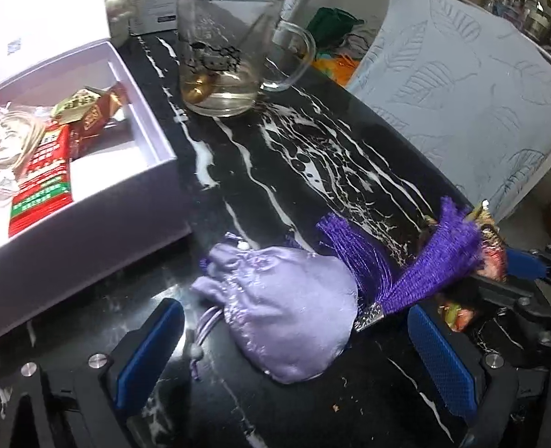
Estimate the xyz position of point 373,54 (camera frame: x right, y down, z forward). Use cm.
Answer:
(19.1, -34.1, 46.1)

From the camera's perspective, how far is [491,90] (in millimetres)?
335

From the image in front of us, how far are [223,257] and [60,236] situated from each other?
0.254ft

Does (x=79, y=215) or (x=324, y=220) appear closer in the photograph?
(x=79, y=215)

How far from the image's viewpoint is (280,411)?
0.369ft

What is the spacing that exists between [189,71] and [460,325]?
0.839 feet

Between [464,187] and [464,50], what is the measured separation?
260 mm

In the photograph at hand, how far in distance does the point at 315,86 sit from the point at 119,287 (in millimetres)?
289

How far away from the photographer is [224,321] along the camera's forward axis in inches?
5.32

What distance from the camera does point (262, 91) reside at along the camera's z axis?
27.2 cm

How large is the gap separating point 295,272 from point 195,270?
6.5cm

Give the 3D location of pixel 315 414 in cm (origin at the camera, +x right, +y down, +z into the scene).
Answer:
(1.8, 9.3, 11.3)

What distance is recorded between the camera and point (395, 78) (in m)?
0.444

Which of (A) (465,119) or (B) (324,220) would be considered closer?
(B) (324,220)

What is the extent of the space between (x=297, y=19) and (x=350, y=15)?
5.219ft

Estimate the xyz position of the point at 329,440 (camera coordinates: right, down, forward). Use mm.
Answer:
(24, 106, 105)

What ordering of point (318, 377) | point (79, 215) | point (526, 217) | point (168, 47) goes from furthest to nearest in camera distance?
point (526, 217) > point (168, 47) > point (318, 377) > point (79, 215)

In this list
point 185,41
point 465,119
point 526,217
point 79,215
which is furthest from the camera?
point 526,217

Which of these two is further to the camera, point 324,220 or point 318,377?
point 324,220

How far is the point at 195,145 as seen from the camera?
207 millimetres

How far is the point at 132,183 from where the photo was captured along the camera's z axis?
0.355ft

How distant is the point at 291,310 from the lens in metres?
0.106

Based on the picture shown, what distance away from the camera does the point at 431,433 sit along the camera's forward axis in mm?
106
